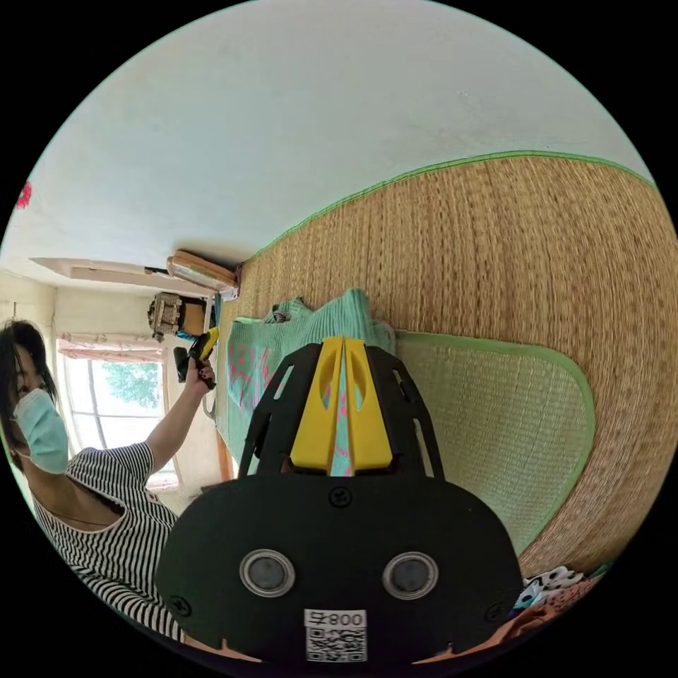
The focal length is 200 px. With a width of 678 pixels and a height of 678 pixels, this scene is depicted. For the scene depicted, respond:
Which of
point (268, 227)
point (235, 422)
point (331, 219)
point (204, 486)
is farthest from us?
point (204, 486)

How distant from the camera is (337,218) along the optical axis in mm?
330

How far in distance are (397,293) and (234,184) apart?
0.360 metres

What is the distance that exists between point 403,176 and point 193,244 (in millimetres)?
668

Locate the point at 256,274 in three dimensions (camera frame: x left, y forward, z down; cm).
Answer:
(28.6, 60.5, -23.5)

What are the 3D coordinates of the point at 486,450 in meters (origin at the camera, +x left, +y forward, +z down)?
(-0.155, 0.161, 0.113)

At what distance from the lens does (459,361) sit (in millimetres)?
195

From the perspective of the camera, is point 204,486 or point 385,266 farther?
point 204,486

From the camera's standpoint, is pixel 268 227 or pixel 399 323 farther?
pixel 268 227

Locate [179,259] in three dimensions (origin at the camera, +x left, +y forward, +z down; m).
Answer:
(0.591, 0.538, -0.309)

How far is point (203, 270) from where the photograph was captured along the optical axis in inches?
23.83

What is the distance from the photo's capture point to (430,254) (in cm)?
21.9

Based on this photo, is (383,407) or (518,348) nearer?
(383,407)

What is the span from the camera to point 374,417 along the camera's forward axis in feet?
0.241

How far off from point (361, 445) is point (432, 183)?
31.6 centimetres

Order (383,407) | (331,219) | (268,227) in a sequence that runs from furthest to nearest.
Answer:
(268,227) > (331,219) > (383,407)

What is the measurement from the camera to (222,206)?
0.332m

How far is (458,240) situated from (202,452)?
12.926ft

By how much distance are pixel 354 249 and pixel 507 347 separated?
0.261 metres

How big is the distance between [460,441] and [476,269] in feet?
0.634

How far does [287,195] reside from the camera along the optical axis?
0.312 m

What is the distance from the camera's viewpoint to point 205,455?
260.0 cm

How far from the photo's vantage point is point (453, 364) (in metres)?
0.199
